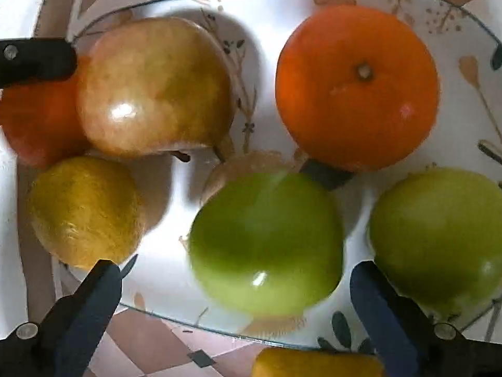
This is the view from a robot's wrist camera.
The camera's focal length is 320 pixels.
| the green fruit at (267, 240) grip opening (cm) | 5.4 |
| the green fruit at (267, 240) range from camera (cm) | 9.8 |
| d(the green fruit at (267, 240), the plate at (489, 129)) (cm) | 11.3 |
